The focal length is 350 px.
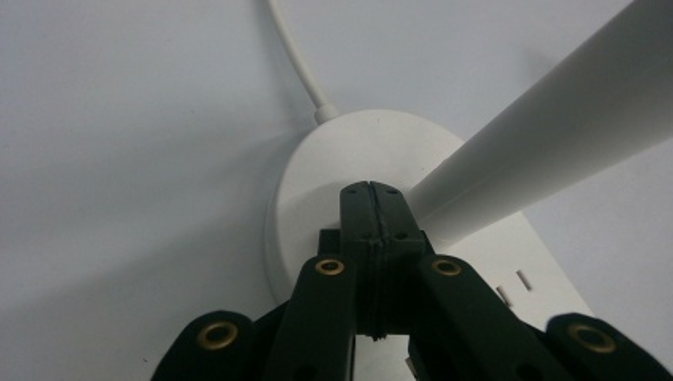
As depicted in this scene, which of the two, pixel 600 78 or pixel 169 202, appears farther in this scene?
pixel 169 202

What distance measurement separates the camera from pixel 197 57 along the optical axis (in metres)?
0.157

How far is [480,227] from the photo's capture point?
9.7 cm

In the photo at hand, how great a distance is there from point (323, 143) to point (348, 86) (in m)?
0.071

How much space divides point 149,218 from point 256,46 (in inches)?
3.88

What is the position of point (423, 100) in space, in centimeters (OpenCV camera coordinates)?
(4.9, -5.1, 19.6)

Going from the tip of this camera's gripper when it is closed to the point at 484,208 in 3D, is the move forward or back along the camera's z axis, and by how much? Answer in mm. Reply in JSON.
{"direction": "back", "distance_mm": 28}

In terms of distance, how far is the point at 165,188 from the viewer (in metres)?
0.129

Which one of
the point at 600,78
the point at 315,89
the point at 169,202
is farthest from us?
the point at 315,89

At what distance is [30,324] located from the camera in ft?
0.329

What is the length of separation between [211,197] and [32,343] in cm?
6.7

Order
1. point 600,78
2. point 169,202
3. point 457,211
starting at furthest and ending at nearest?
point 169,202 → point 457,211 → point 600,78

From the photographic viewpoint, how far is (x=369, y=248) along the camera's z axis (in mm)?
76

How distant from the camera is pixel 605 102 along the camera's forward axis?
0.056 metres

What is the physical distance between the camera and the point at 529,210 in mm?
188

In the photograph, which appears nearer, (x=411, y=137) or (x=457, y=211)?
(x=457, y=211)

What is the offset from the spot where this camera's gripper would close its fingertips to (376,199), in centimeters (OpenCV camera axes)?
(0.1, -0.5, -2.2)

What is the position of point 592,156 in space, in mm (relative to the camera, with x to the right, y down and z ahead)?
(47, -6, 63)

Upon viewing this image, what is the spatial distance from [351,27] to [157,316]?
0.178 metres

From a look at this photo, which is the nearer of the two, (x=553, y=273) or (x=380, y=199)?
(x=380, y=199)

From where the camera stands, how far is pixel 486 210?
0.086m

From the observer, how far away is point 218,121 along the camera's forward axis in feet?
0.483

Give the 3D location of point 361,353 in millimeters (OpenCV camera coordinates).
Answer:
(6, 39, 82)

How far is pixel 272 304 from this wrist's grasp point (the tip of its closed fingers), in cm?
4.8

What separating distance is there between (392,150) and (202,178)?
7.5cm

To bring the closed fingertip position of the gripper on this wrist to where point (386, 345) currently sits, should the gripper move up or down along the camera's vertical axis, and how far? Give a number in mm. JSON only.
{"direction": "down", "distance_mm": 31}

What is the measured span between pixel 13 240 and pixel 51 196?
0.055ft
